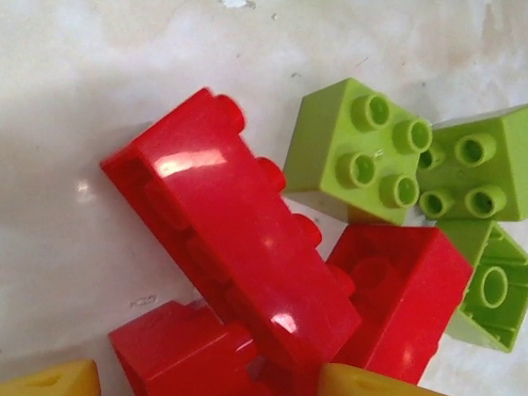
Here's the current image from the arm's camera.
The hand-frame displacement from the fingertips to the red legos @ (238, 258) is 1 centimeter right, 3 centimeters up and 0 centimeters forward.
